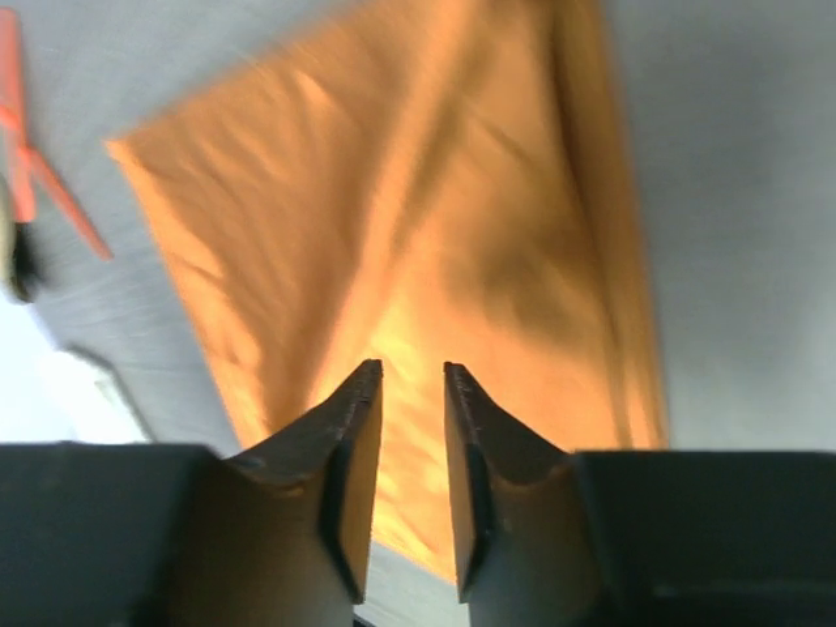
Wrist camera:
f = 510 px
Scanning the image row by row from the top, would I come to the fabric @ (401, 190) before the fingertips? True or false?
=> True.
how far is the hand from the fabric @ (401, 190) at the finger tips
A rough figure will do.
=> Around 6 cm, I'd say.
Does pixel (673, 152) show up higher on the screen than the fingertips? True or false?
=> True.
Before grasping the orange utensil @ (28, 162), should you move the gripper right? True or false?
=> false
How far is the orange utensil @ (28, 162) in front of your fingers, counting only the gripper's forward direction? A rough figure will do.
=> About 24 cm along the axis.
